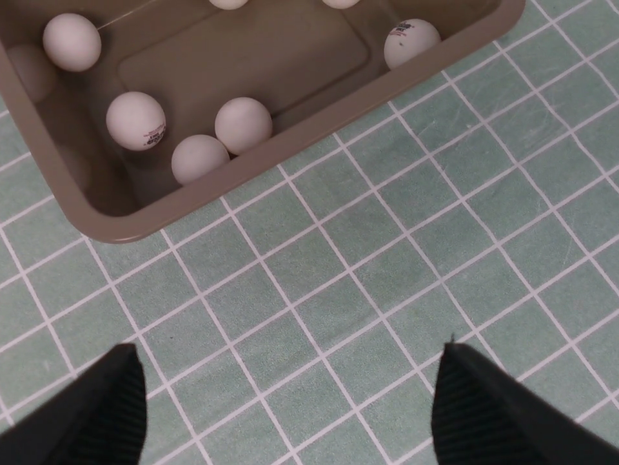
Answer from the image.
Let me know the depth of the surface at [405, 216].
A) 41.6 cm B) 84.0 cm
A
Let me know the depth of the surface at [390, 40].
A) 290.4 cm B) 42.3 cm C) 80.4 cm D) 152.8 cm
B
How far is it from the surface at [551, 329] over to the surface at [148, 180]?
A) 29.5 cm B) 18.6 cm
A
